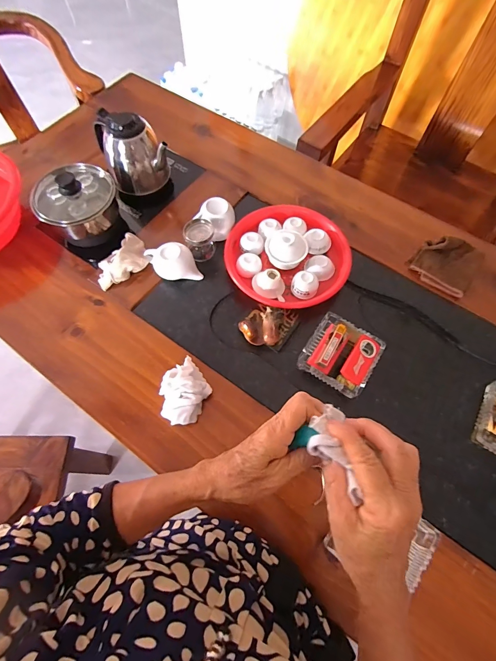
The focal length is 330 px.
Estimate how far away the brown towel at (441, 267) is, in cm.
68.1
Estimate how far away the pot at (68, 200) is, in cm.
69.3
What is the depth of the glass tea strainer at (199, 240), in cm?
69.0
